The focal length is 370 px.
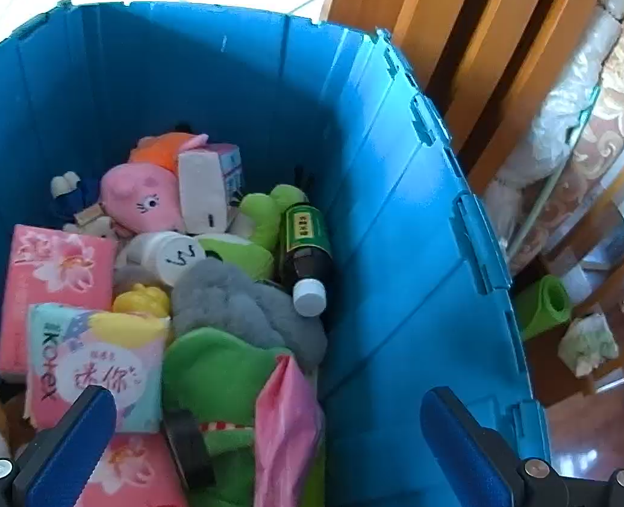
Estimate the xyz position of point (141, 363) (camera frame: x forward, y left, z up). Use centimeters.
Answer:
(18.6, 9.5, -6.1)

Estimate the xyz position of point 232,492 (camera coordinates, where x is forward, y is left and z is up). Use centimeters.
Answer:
(20.6, 5.0, -15.9)

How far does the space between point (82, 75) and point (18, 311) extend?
329 millimetres

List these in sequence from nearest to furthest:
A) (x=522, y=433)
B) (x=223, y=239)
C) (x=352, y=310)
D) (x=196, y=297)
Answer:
(x=522, y=433) < (x=196, y=297) < (x=352, y=310) < (x=223, y=239)

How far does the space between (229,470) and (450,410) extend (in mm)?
179

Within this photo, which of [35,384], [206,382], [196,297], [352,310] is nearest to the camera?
[35,384]

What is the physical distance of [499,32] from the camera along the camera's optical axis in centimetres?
51.0

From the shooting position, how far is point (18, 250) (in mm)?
205

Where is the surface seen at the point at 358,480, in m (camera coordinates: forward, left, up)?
(0.212, -0.035, -0.149)

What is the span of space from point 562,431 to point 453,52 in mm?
1525

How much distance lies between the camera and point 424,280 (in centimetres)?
21.0

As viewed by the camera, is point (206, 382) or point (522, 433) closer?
point (522, 433)

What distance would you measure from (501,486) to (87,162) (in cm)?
52.6

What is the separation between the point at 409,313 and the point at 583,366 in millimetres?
991

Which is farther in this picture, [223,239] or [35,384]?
[223,239]

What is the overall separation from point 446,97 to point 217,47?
1.500ft

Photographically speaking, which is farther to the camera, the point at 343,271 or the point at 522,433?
the point at 343,271

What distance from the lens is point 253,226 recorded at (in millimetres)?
395

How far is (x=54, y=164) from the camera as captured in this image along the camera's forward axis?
1.127 ft

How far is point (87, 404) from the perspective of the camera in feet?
0.275

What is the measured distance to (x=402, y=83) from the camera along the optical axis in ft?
0.944

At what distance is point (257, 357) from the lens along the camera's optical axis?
0.243 meters

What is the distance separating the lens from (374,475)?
0.198 metres
